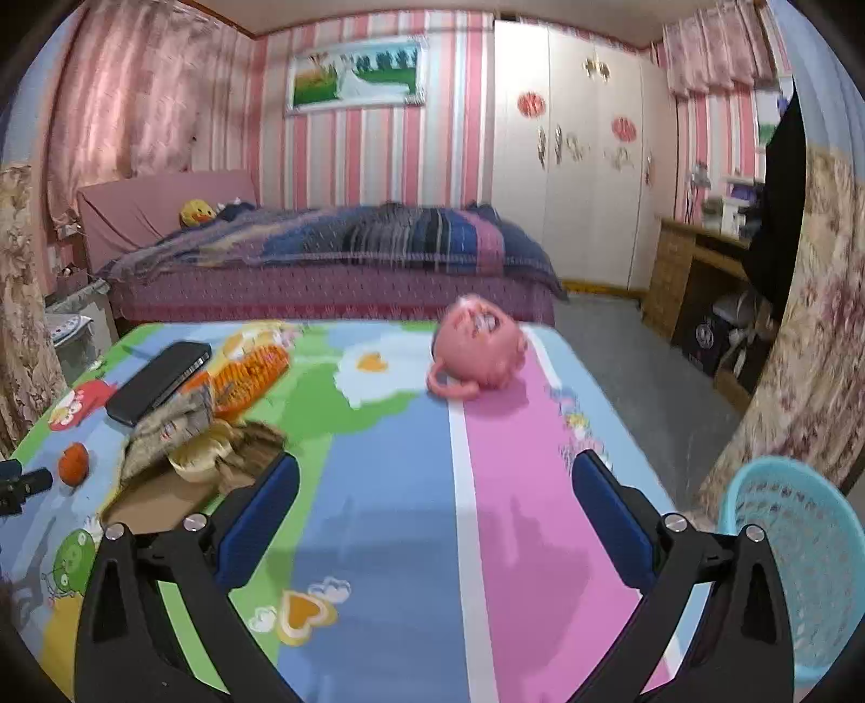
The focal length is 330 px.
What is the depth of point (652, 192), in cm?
199.9
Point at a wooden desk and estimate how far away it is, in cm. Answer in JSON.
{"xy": [697, 276], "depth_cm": 140.5}
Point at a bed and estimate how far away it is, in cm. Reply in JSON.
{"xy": [335, 265], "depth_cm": 103.0}
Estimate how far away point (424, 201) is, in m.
2.747
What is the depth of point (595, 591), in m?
0.139
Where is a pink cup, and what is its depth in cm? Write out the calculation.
Location: (479, 346)
Endpoints: (457, 400), (497, 306)
Size in pixels = √((497 - 457)² + (400 - 306)²) = 102 px
Real size ≈ 9.8 cm
Distance from the camera = focal length × real size / size in pixels = 330 × 9.8 / 102 = 31.7 cm
